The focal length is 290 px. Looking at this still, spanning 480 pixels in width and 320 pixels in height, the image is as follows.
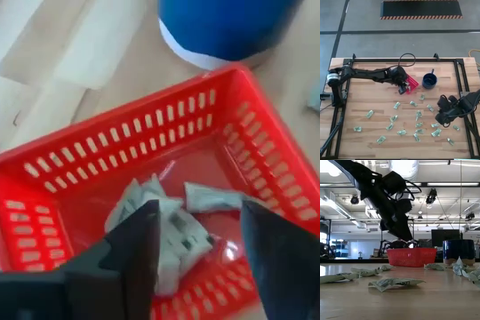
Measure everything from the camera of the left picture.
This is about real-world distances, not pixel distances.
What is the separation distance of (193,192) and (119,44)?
0.454 feet

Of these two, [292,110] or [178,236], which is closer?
[178,236]

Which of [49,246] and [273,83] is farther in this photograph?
[273,83]

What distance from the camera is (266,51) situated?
0.685ft

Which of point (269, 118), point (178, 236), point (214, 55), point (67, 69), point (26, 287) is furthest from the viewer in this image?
point (67, 69)

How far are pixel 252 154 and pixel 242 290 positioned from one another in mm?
80

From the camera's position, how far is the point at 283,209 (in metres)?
0.166

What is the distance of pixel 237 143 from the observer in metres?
0.188

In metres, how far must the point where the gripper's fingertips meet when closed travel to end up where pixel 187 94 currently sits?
0.079

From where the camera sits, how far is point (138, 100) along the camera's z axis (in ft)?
0.508

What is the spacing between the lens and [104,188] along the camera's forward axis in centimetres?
19.5

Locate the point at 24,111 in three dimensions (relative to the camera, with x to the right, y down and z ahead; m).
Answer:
(-0.100, -0.036, 0.217)

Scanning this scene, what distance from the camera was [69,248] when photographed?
18.1 centimetres

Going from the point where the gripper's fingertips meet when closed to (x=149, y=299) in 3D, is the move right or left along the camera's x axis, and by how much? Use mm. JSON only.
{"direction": "left", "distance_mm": 19}

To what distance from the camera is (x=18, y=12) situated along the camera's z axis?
249mm

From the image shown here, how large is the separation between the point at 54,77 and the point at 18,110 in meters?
0.037

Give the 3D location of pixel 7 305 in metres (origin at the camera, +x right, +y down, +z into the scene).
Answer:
(-0.019, 0.018, 0.037)

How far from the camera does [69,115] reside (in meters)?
0.216

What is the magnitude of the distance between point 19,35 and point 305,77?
0.768ft

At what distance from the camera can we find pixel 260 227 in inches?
3.31

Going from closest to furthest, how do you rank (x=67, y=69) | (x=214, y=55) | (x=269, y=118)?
1. (x=269, y=118)
2. (x=214, y=55)
3. (x=67, y=69)

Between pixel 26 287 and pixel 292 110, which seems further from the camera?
pixel 292 110

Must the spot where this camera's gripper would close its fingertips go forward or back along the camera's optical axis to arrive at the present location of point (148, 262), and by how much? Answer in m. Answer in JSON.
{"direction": "back", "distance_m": 0.029}

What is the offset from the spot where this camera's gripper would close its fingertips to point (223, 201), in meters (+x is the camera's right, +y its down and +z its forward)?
(0.022, 0.005, 0.064)

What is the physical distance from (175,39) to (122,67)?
0.155ft

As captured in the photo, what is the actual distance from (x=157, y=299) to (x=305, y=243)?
123 mm

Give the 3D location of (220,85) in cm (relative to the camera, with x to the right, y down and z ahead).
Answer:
(3.5, -4.4, 16.6)
